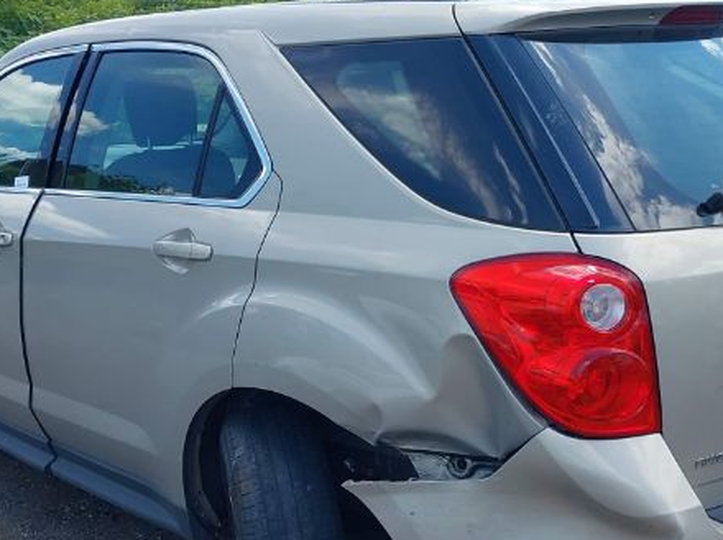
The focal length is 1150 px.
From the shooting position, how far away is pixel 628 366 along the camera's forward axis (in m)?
2.31

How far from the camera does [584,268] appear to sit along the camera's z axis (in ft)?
7.67

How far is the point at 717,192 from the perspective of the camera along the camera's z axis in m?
2.55

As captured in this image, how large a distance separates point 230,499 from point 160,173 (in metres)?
1.01

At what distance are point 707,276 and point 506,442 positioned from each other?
0.54m

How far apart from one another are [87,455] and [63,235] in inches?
27.4

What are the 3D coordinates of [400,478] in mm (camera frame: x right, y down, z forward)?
(87, 471, 2581)

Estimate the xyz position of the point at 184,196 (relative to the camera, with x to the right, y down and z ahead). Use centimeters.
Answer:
(-49, -20, 321)

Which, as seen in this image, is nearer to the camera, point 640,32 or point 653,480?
point 653,480

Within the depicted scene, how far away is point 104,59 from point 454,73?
150cm

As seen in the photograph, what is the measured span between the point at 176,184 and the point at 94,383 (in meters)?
0.66

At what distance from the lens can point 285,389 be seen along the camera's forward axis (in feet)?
8.88

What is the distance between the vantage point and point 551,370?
2312 mm

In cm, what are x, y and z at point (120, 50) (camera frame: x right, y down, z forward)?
(-76, -69, 366)

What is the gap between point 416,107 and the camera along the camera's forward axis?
2.71 metres

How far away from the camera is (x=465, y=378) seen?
7.82ft

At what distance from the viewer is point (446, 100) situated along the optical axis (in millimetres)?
2658

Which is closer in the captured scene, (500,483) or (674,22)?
(500,483)

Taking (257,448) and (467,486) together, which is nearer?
(467,486)

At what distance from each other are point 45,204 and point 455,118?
165cm

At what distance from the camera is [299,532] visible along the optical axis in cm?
275
